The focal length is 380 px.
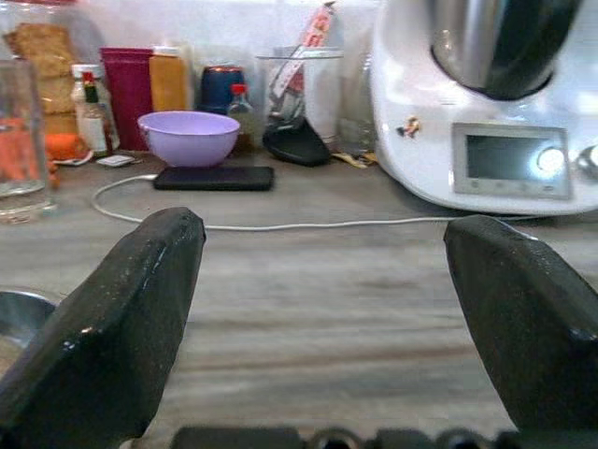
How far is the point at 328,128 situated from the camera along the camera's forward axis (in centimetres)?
62.6

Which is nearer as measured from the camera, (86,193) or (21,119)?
(21,119)

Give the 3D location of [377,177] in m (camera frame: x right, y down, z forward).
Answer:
(0.115, -0.060, 0.541)

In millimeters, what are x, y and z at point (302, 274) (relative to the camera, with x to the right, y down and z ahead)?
(4, 45, 307)

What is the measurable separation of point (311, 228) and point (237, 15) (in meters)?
0.449

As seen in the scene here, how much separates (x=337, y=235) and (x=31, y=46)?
54.0cm

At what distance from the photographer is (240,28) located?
2.116 ft

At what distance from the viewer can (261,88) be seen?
0.633 meters

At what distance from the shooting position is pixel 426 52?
47.0cm

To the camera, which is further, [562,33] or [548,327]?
[562,33]

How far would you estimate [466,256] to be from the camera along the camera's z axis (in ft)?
0.303

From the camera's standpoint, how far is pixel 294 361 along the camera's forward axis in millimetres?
221

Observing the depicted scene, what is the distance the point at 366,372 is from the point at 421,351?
4.1cm

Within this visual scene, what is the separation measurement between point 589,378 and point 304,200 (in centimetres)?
40.4

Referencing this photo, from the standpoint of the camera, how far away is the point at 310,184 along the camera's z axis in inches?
19.96

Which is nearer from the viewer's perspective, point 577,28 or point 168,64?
point 577,28

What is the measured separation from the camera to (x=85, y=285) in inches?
2.52

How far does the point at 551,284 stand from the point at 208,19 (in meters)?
0.702

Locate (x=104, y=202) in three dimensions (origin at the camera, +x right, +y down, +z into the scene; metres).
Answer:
(-0.221, -0.019, 0.434)

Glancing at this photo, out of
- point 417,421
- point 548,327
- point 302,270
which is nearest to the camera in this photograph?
point 548,327

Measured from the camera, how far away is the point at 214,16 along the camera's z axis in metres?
0.640

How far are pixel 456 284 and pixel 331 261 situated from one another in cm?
22.7

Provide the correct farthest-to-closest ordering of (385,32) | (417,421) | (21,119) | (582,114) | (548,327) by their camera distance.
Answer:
1. (385,32)
2. (582,114)
3. (21,119)
4. (417,421)
5. (548,327)
